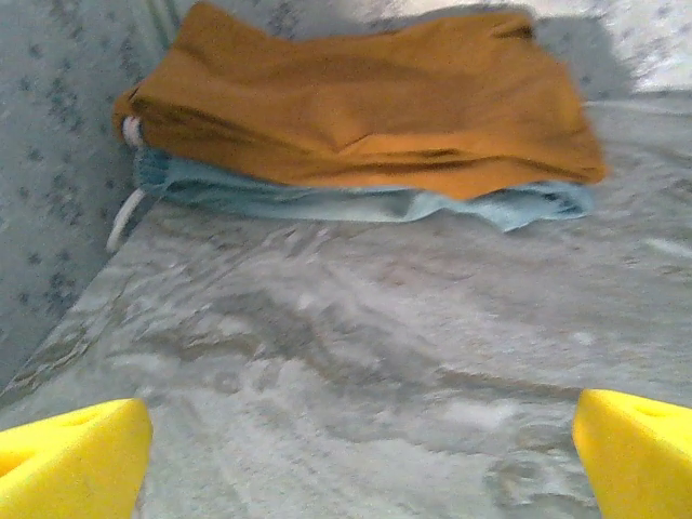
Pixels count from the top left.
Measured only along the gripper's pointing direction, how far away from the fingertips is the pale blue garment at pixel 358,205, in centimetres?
27.1
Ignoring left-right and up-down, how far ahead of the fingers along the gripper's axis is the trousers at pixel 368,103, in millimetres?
298
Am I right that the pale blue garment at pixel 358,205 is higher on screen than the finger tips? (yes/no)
yes
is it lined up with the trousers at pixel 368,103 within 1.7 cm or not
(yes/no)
no
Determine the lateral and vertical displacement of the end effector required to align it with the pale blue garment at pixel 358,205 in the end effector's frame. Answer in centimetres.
right 0.1 / down 4.0
